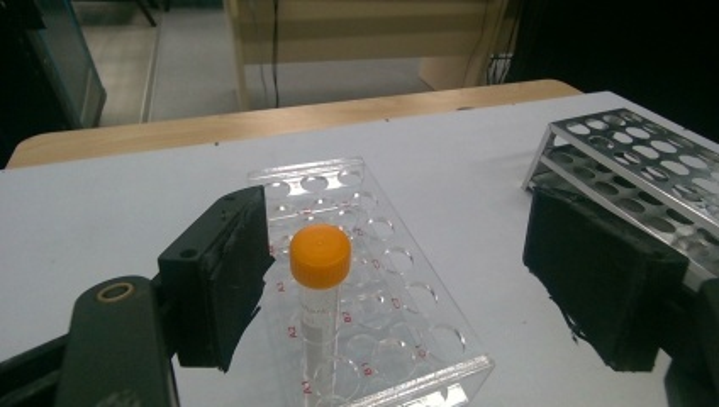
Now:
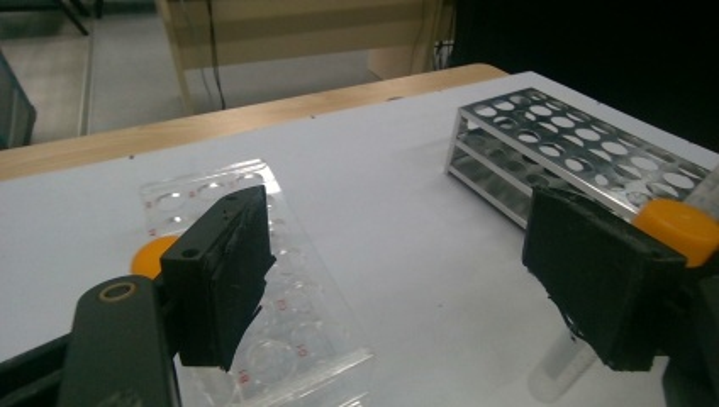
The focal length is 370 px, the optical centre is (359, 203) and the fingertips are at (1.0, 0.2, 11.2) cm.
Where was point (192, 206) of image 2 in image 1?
[296, 196]
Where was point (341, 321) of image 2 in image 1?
[456, 326]
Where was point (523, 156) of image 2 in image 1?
[616, 178]
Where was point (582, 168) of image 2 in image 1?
[691, 197]
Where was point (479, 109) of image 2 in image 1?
[570, 126]
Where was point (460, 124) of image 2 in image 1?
[548, 140]
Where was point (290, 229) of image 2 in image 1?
[394, 229]
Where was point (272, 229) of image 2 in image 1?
[362, 228]
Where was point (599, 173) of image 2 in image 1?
[710, 204]
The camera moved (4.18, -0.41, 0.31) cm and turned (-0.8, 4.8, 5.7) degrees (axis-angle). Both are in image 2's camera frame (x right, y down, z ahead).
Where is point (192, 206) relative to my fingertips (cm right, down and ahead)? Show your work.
In image 1: (296, 196)
Lens distortion: small
Corrected for the turn = (296, 196) rotated by (0.8, -4.8, -5.7) degrees = (263, 199)
Parallax in x = 263 - 192 = 71 px
Pixels from centre = 263 - 359 = -96 px
Depth = (focal length * move right - pixels from centre * move ahead) / parallax = (370 * 4.18 - (-96) * 0.31) / 71 = (1546.6 - (-29.76)) / 71 = 1576.36 / 71 = 22.2 cm
Right of the camera = (x - centre x) * depth / focal length = (192 - 359) * 22.2 / 370 = -10.0 cm
Down from the camera = (y - centre y) * depth / focal length = (206 - 203) * 22.2 / 370 = 0.2 cm
Offset = (right, down, depth) - fingertips = (-10.0, 0.2, 22.2) - (1.0, 0.2, 11.2) = (-11.0, 0.0, 11.0) cm
Between the fingers? no
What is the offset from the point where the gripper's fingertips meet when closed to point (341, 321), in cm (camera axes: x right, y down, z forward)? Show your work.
In image 1: (456, 326)
Lens distortion: small
Corrected for the turn = (456, 326) rotated by (0.8, -4.8, -5.7) degrees = (434, 310)
Parallax in x = 434 - 341 = 93 px
Pixels from centre = 434 - 359 = 75 px
Depth = (focal length * move right - pixels from centre * move ahead) / parallax = (370 * 4.18 - 75 * 0.31) / 93 = (1546.6 - 23.25) / 93 = 1523.35 / 93 = 16.4 cm
Right of the camera = (x - centre x) * depth / focal length = (341 - 359) * 16.4 / 370 = -0.8 cm
Down from the camera = (y - centre y) * depth / focal length = (321 - 203) * 16.4 / 370 = 5.2 cm
Offset = (right, down, depth) - fingertips = (-0.8, 5.2, 16.4) - (1.0, 0.2, 11.2) = (-1.8, 5.0, 5.2) cm
Between the fingers? no
